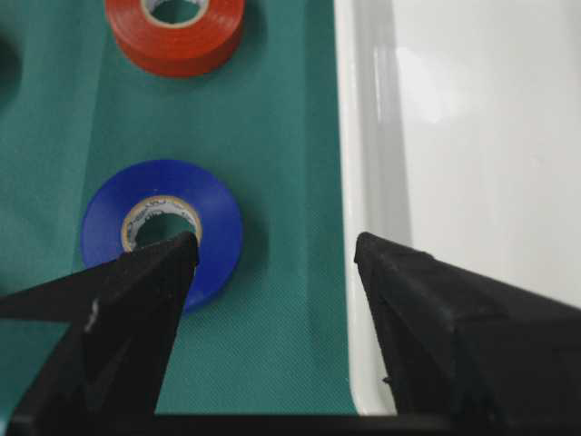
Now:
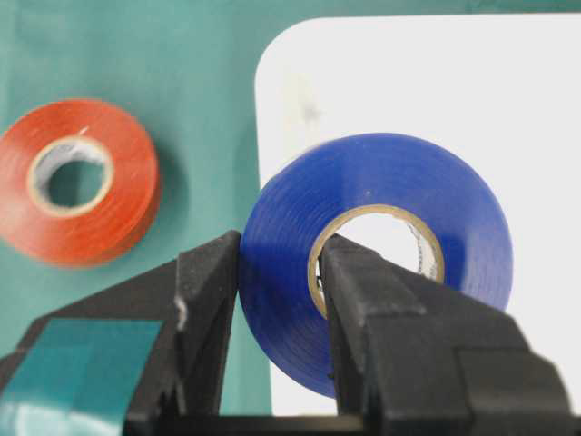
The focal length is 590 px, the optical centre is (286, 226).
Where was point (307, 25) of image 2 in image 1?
out of view
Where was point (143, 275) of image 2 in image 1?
on the gripper
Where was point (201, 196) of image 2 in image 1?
[278, 34]
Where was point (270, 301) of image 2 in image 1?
moved
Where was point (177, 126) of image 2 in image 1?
out of view
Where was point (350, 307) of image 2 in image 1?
on the gripper
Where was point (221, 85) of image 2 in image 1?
out of view
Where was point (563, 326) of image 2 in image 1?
[579, 157]
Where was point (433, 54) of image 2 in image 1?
out of view
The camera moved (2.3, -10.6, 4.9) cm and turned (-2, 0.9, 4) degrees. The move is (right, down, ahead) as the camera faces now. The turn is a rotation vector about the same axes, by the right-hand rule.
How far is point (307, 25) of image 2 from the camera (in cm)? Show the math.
In image 1: out of view, so can't triangulate
Estimated depth: about 26.2 cm
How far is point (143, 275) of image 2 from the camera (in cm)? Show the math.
In image 1: it moves with the camera, so can't triangulate
Estimated depth: about 11.1 cm
